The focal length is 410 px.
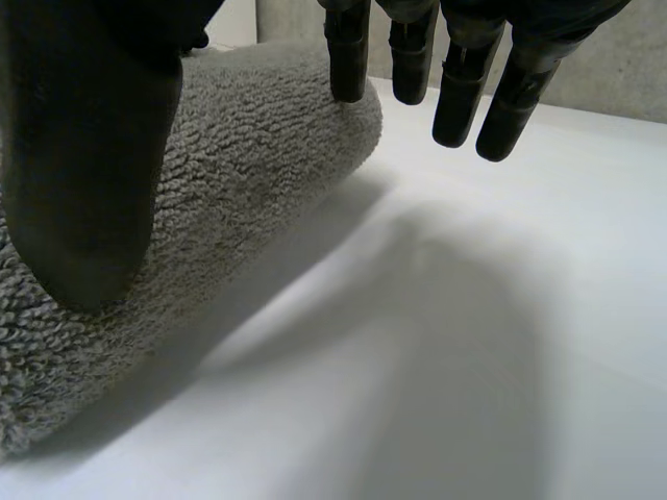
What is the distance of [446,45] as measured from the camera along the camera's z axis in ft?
2.145

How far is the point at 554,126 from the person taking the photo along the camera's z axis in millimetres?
479

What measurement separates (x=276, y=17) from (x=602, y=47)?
1.974ft

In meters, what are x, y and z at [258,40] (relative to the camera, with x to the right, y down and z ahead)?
(-0.155, -0.453, 0.896)

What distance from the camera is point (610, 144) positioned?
1.397 ft

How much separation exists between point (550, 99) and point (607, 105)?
71 mm

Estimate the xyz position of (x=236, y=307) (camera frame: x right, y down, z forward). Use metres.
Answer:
(-0.042, 0.028, 0.186)

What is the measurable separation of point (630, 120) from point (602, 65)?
8.2 cm

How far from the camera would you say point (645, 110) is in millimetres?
528

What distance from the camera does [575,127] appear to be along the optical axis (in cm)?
47.8

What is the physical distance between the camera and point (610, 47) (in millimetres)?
528

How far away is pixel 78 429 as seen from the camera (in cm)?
13.5

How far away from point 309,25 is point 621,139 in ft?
1.968

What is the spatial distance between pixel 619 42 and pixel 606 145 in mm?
204

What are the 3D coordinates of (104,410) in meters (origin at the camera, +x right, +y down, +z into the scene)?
(-0.078, 0.057, 0.140)

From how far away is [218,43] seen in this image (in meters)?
0.809

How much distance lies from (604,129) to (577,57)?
14.1cm

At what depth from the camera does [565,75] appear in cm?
56.9
